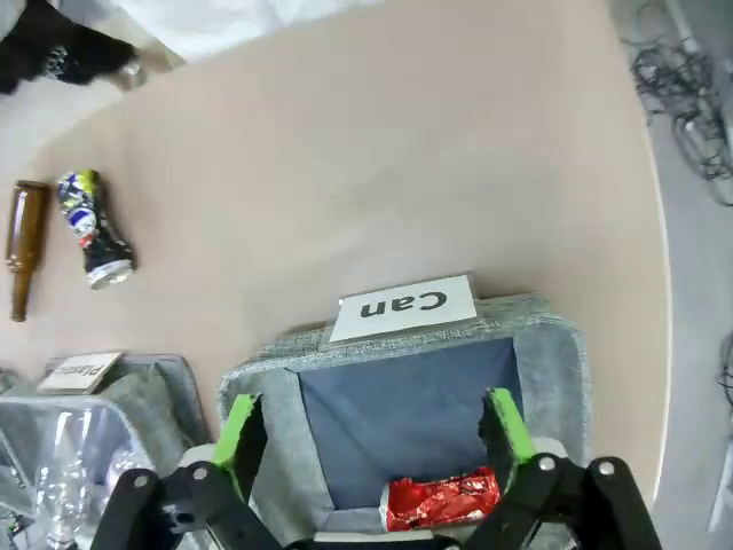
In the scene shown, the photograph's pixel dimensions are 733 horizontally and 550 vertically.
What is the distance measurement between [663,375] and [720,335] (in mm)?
1129

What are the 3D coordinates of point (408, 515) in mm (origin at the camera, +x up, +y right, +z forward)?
(-207, 38, 329)

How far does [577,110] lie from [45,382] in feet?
2.161

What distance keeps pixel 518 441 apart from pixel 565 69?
34.7 centimetres

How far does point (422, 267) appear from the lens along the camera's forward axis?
14.04 inches

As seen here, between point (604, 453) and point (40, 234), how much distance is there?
729 mm

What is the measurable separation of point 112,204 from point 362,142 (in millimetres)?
296

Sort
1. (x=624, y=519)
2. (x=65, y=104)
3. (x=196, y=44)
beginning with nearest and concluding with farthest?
(x=624, y=519), (x=196, y=44), (x=65, y=104)

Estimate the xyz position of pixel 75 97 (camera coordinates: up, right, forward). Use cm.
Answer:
(84.0, -131.9, 139.9)

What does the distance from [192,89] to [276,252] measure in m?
0.200

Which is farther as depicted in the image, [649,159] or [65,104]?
[65,104]

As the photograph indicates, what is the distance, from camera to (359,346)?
0.287 meters

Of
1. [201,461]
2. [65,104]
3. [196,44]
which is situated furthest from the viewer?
[65,104]

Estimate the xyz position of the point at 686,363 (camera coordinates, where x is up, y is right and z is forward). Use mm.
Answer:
(-262, 1047, 1043)

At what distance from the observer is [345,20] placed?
34.1cm

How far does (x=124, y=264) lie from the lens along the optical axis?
0.383m

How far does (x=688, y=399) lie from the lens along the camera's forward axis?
104.7cm

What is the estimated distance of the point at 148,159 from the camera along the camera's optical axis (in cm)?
39.2

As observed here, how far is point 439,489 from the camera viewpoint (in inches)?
13.23

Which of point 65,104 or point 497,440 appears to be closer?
point 497,440

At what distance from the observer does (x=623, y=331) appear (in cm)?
32.8

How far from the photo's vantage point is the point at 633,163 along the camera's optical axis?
0.311m
